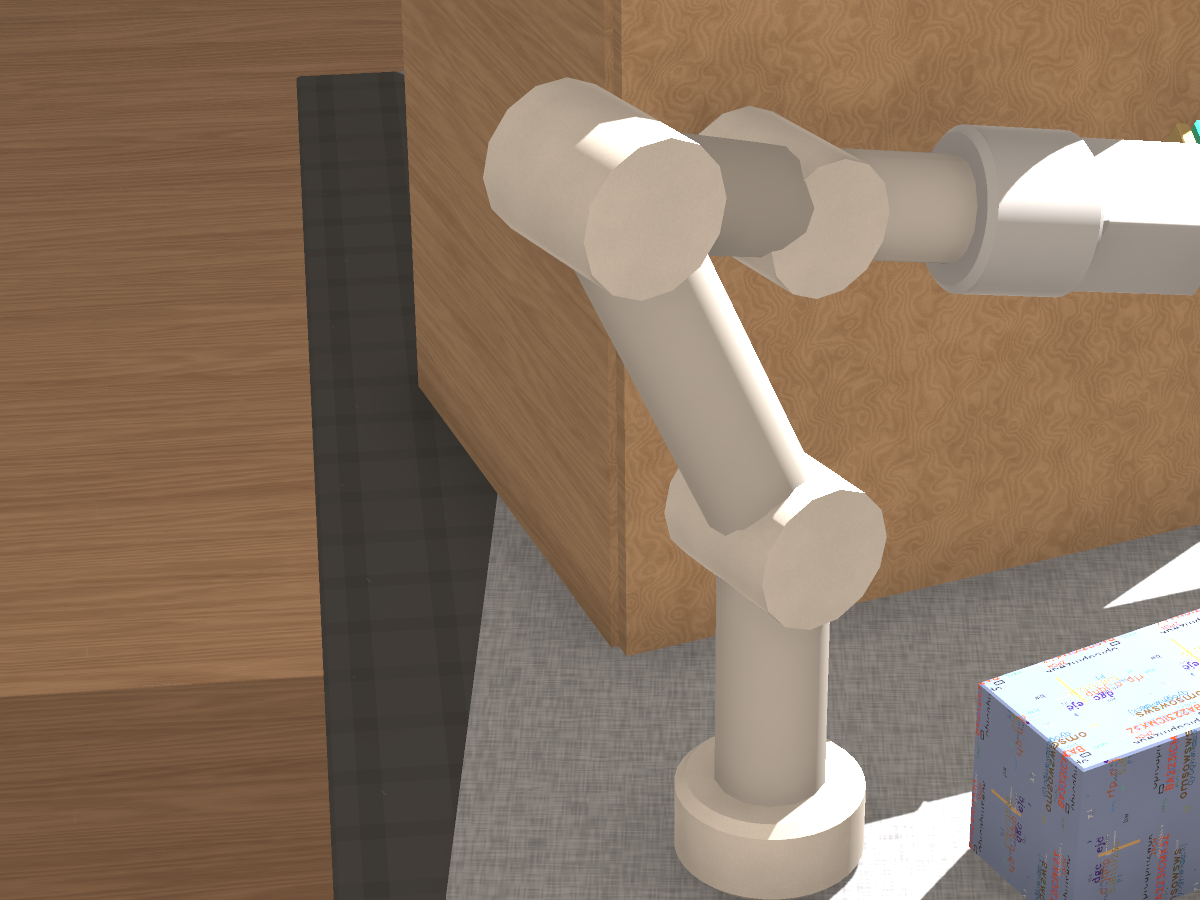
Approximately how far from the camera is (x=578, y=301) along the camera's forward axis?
1.264m

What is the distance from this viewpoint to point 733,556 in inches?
43.16

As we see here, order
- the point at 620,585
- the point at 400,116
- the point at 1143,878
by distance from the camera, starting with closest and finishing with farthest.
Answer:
the point at 1143,878
the point at 620,585
the point at 400,116

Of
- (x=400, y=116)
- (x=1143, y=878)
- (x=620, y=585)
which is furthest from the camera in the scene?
(x=400, y=116)

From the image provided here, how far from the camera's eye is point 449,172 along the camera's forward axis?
139.5 cm

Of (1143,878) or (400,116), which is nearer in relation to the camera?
(1143,878)

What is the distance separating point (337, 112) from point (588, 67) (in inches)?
24.28

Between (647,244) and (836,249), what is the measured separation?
0.586 ft

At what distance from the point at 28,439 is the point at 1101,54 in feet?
6.202

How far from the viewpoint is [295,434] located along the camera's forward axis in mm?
2991

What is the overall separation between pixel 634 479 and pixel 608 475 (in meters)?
0.012

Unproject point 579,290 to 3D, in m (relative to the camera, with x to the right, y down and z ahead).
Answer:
(-0.008, -0.064, 1.260)

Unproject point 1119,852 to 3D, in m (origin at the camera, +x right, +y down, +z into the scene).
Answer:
(0.186, 0.144, 1.132)

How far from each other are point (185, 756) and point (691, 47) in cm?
145.6

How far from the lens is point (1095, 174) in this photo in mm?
1184

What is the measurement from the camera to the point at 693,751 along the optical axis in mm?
1185

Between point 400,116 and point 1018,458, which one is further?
point 400,116

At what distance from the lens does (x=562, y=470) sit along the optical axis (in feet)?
4.351

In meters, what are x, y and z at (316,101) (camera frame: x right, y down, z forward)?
(-0.163, -0.200, 1.811)

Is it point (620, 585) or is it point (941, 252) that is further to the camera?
point (620, 585)

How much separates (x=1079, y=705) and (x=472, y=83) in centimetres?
39.1

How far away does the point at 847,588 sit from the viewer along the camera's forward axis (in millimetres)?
1110

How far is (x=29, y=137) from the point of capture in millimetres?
3598
